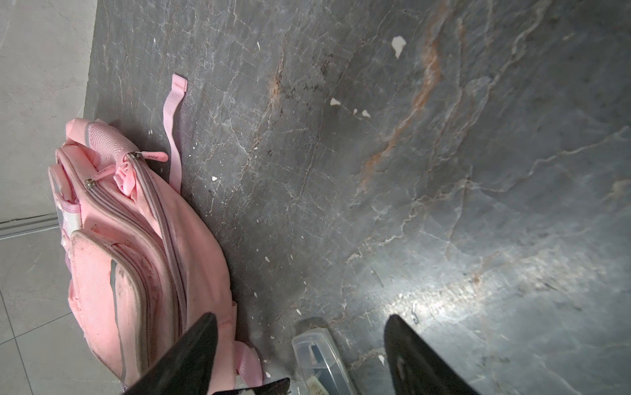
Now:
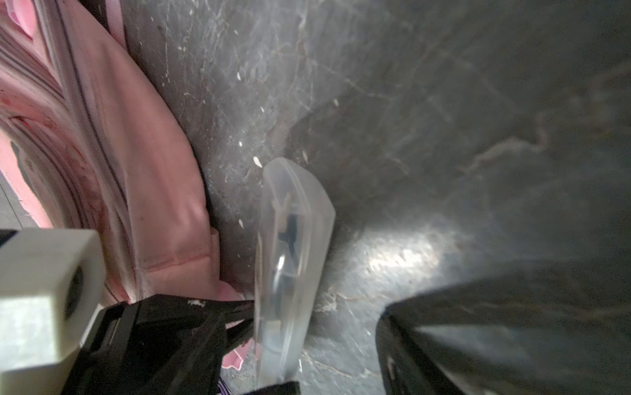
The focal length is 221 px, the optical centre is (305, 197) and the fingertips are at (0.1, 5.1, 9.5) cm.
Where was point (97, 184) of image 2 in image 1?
[159, 281]
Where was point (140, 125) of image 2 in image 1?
[195, 243]
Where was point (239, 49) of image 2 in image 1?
[259, 211]
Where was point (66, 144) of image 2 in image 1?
[141, 257]
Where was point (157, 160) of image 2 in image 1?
[204, 262]
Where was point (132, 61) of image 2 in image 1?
[187, 204]
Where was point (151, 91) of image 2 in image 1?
[199, 220]
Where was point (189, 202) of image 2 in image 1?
[220, 286]
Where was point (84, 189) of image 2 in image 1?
[150, 284]
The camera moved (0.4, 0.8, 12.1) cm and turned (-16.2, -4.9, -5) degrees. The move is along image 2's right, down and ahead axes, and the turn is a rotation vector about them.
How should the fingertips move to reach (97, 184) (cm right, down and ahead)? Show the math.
In image 1: (159, 281)
Lens distortion: small
With the camera's turn undone = (159, 281) rotated by (16.2, 4.9, 5) degrees = (188, 202)
Parallax in x = 188 - 97 = 91 px
Pixels from centre = 188 - 305 = -117 px
Depth = (focal length * move right - pixels from centre * move ahead) / parallax = (221 * 0.4 - (-117) * 12.1) / 91 = (88.4 - (-1415.7)) / 91 = 1504.1 / 91 = 16.5 cm
Right of the camera = (x - centre x) * depth / focal length = (97 - 305) * 16.5 / 221 = -15.5 cm
Down from the camera = (y - centre y) * depth / focal length = (184 - 197) * 16.5 / 221 = -1.0 cm
From the fingertips = (right, down, depth) - fingertips = (-15.5, -1.0, 16.5) - (0.1, 5.1, 9.5) = (-15.6, -6.1, 7.0) cm
Between the fingers? no
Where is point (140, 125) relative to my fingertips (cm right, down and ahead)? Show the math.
In image 1: (195, 243)
Lens distortion: small
With the camera's turn undone = (195, 243) rotated by (16.2, 4.9, 5) degrees = (218, 171)
Parallax in x = 218 - 140 = 78 px
Pixels from centre = 218 - 305 = -87 px
Depth = (focal length * move right - pixels from centre * move ahead) / parallax = (221 * 0.4 - (-87) * 12.1) / 78 = (88.4 - (-1052.7)) / 78 = 1141.1 / 78 = 14.6 cm
Right of the camera ≈ -10.9 cm
Down from the camera ≈ -4.4 cm
From the fingertips = (right, down, depth) - fingertips = (-10.9, -4.4, 14.6) - (0.1, 5.1, 9.5) = (-11.0, -9.5, 5.1) cm
Between the fingers? no
